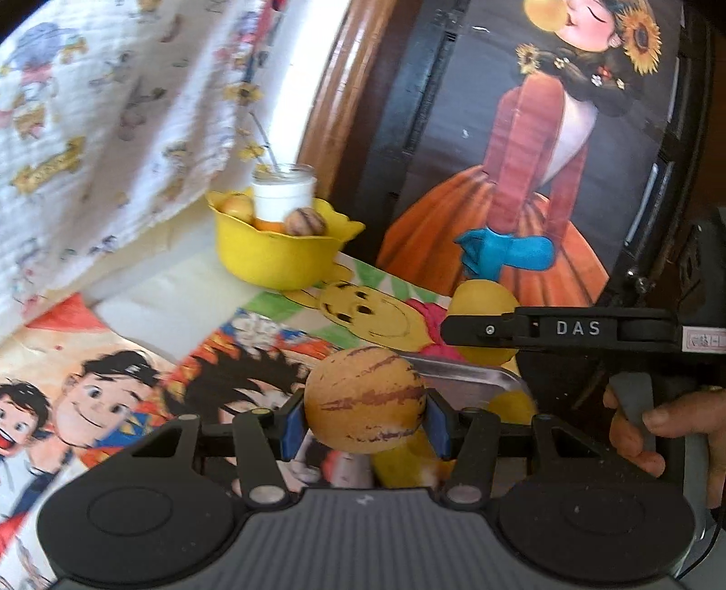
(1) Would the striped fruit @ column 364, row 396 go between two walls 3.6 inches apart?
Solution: yes
